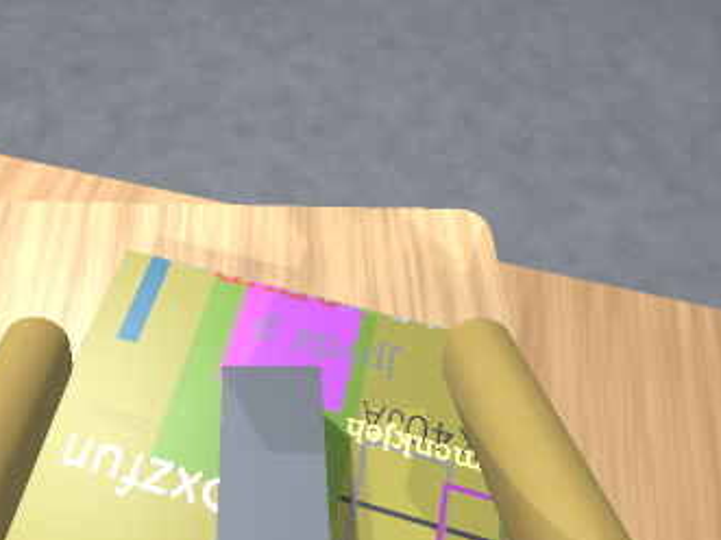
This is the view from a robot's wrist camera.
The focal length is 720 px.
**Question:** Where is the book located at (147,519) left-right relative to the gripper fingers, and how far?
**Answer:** left by 3.3 cm

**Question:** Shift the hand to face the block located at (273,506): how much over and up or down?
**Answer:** right by 0.4 cm, down by 7.3 cm

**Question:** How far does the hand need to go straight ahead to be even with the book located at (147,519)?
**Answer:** approx. 5.5 cm

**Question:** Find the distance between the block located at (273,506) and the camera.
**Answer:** approx. 19.1 cm

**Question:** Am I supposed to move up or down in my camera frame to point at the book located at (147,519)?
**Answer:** down

